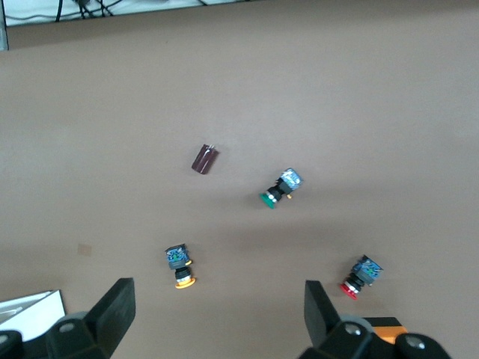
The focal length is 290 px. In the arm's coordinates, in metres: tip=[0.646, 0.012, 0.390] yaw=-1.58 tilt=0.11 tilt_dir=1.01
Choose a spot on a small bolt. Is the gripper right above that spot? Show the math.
Small bolt: pixel (415, 342)
Where the gripper would land: (253, 200)
Gap right in the picture ≈ 0.074 m
Gap up in the picture ≈ 0.009 m, after correcting for the viewing angle (in raw pixels, the point is below the landing spot)
Picture right, in the arm's axes = (cos(yaw), sin(yaw)) = (cos(-1.58), sin(-1.58)) = (-0.009, -1.000)
Picture up, in the arm's axes = (-sin(yaw), cos(yaw)) = (1.000, -0.009)
Move = gap right × picture right + gap up × picture up = 0.074 × (-0.009, -1.000) + 0.009 × (1.000, -0.009) = (0.008, -0.074) m
New position = tip + move = (0.646, 0.012) + (0.008, -0.074) = (0.654, -0.062) m
Distance to move = √(0.008² + (-0.074)²) = 0.074 m
Lined up (within 0.02 m)? 0.074 ≥ 0.02, so no
